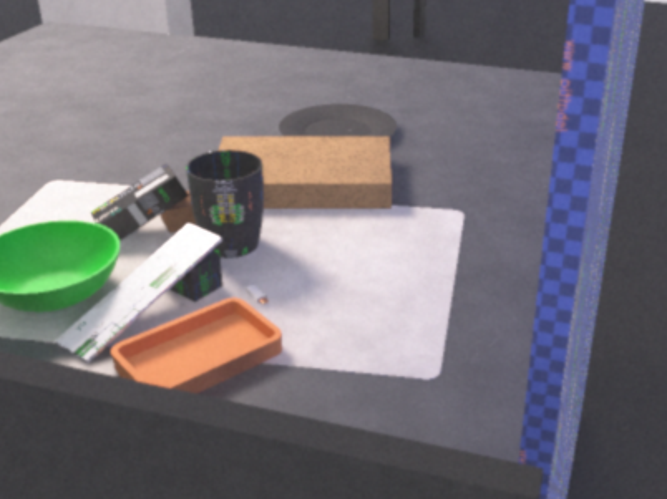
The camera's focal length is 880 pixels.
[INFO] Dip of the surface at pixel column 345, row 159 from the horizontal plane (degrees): 0
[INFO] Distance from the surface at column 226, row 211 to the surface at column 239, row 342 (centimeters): 17.4
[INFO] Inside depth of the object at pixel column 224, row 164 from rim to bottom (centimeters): 10.3
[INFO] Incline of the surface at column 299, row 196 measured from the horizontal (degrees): 90
